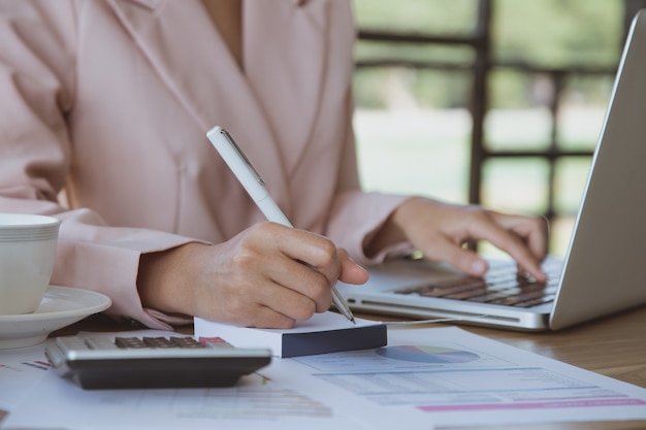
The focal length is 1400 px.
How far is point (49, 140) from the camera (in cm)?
102.6
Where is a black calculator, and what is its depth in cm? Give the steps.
Location: (151, 361)
Endpoints: (47, 359), (268, 363)
Apparent size = sqrt((268 - 47)^2 + (363 - 359)^2) = 221 px
Physical size ≈ 11.2 cm
Distance = focal length * physical size / apparent size = 1400 * 11.2 / 221 = 71.0 cm
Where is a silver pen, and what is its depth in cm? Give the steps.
Location: (260, 192)
Endpoints: (213, 128), (355, 322)
Apparent size = sqrt((355 - 213)^2 + (322 - 128)^2) = 240 px
Physical size ≈ 14.9 cm
Distance = focal length * physical size / apparent size = 1400 * 14.9 / 240 = 86.9 cm
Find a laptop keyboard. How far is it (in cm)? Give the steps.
Location: (492, 288)
Endpoints: (395, 292), (556, 288)
Apparent size = sqrt((556 - 395)^2 + (292 - 288)^2) = 161 px
Physical size ≈ 11.6 cm
Distance = focal length * physical size / apparent size = 1400 * 11.6 / 161 = 100.9 cm
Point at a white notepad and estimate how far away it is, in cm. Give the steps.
Location: (301, 334)
Endpoints: (196, 334), (386, 336)
Apparent size = sqrt((386 - 196)^2 + (336 - 334)^2) = 190 px
Physical size ≈ 11.2 cm
Distance = focal length * physical size / apparent size = 1400 * 11.2 / 190 = 82.5 cm
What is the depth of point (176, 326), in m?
0.90
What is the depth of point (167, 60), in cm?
111.3
